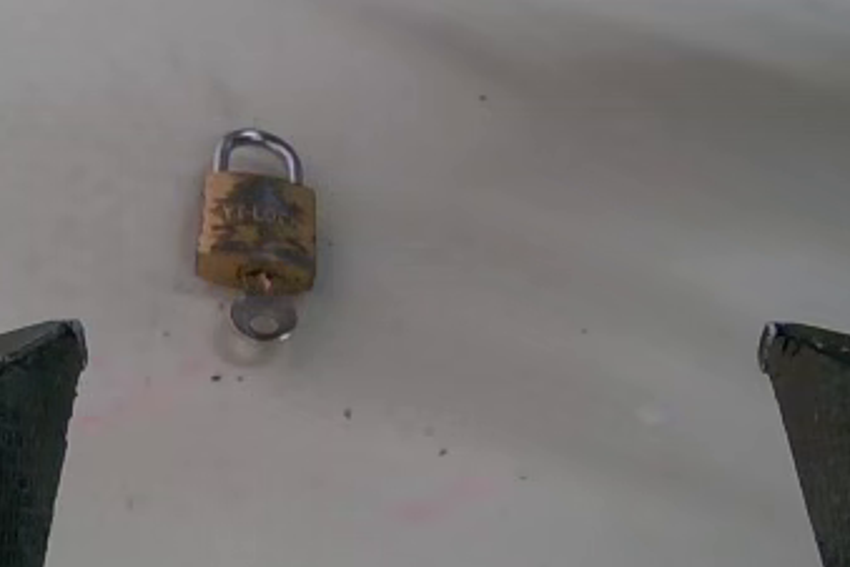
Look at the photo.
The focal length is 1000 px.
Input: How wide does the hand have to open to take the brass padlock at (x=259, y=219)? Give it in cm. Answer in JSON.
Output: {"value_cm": 2.3}
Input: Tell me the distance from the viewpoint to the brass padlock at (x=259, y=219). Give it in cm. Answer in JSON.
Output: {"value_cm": 19.7}
